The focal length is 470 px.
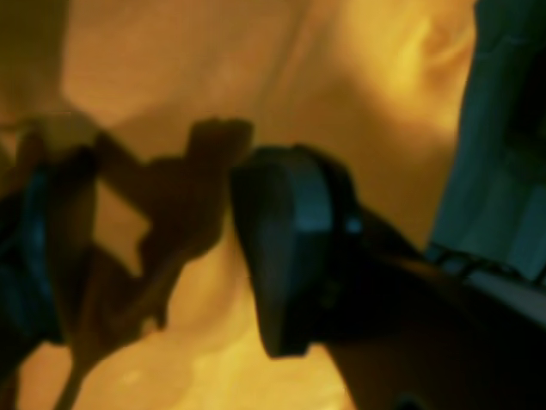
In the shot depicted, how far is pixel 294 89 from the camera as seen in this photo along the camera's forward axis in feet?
0.460

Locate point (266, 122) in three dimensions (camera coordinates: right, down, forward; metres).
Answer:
(-0.002, -0.024, 0.136)

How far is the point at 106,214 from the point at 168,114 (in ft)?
0.101

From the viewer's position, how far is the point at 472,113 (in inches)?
67.65

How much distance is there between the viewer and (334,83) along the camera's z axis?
0.149 meters

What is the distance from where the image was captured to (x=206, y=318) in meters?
0.137

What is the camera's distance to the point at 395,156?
6.64 inches

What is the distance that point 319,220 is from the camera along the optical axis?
81mm

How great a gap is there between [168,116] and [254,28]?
0.105ft

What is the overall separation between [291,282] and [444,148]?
0.117 m

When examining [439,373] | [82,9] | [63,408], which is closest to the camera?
[439,373]

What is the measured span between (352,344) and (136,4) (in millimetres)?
86

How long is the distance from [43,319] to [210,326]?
0.063 meters

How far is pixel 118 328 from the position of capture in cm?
12.6

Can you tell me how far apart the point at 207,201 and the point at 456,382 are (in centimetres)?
7.9

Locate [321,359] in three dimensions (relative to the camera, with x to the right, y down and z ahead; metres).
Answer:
(0.016, 0.055, 0.171)

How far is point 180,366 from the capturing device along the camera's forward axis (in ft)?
0.452

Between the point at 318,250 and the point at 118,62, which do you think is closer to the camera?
the point at 318,250

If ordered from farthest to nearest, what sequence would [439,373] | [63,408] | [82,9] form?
[63,408] > [82,9] > [439,373]

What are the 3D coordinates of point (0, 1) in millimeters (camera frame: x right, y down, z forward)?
(-56, -42, 88)

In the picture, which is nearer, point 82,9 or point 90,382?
point 82,9

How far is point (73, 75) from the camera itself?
0.103 m

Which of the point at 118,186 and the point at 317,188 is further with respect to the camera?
the point at 118,186
